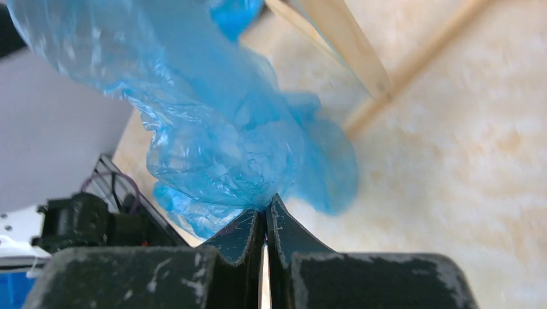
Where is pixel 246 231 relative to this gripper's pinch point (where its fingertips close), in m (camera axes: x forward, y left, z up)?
(-0.060, 0.005, -0.003)

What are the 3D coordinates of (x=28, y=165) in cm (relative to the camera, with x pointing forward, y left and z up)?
(59.8, 53.2, -1.9)

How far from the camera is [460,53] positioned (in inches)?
10.61

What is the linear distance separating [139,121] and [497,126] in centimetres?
63.7

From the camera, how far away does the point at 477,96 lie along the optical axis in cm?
25.2

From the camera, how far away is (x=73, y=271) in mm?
31

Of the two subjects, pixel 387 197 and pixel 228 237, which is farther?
pixel 387 197

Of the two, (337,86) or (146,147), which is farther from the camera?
(146,147)

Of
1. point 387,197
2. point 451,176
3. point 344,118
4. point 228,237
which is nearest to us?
point 228,237

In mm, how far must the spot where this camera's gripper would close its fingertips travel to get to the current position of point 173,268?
118

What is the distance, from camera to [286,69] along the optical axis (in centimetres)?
40.1

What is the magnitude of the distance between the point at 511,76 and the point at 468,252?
0.513 feet

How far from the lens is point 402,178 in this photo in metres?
0.27

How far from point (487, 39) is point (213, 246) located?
0.31 meters

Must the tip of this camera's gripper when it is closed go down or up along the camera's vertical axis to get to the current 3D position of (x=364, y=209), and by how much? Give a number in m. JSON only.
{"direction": "down", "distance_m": 0.034}

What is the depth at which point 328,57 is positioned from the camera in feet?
1.19

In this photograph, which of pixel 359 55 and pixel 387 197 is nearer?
pixel 359 55

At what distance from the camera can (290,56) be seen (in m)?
0.40

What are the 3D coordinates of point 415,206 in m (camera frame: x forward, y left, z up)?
(0.260, -0.133, -0.047)

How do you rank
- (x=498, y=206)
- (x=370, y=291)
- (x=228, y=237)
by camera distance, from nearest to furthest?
(x=370, y=291)
(x=228, y=237)
(x=498, y=206)

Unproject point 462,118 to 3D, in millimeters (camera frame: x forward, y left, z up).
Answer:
(255, -174, 35)

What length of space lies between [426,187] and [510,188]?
0.199 feet

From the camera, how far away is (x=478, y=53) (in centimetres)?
26.0

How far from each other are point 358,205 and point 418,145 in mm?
84

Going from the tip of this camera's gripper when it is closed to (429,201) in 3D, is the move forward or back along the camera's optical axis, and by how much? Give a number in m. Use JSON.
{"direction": "forward", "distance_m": 0.105}

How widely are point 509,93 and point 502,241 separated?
0.13m

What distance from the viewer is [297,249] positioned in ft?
0.24
